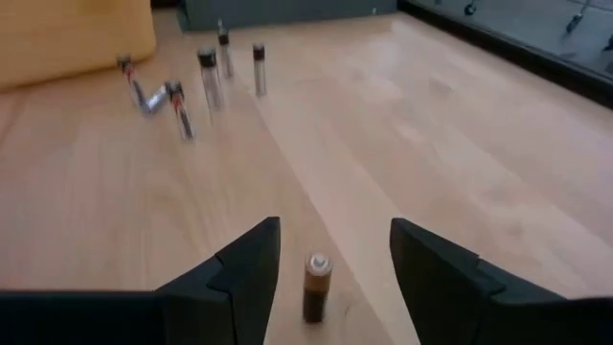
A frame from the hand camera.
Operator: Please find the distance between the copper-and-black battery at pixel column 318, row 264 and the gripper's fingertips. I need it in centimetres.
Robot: 1.5 centimetres
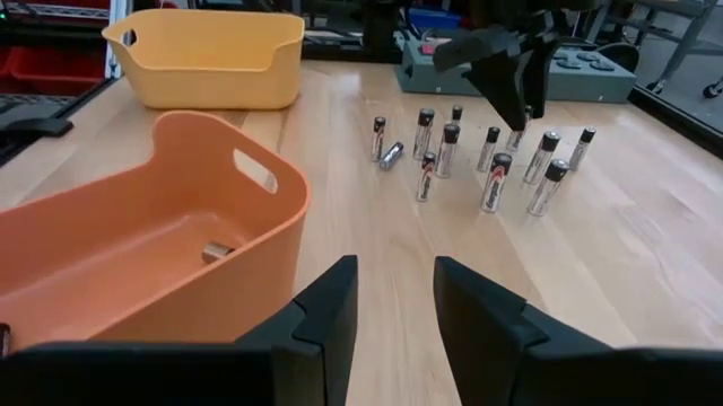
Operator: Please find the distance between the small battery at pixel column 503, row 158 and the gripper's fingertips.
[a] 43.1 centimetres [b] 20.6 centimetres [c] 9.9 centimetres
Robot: b
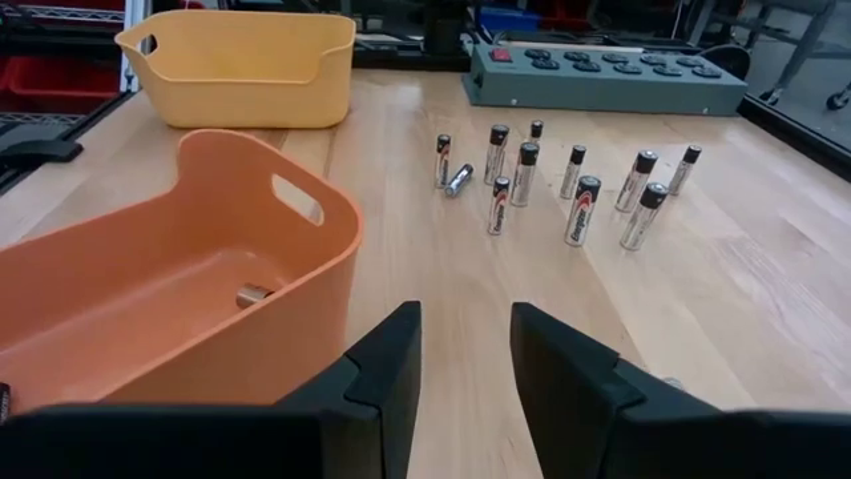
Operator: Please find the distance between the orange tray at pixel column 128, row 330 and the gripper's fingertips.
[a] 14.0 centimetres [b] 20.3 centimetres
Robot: b
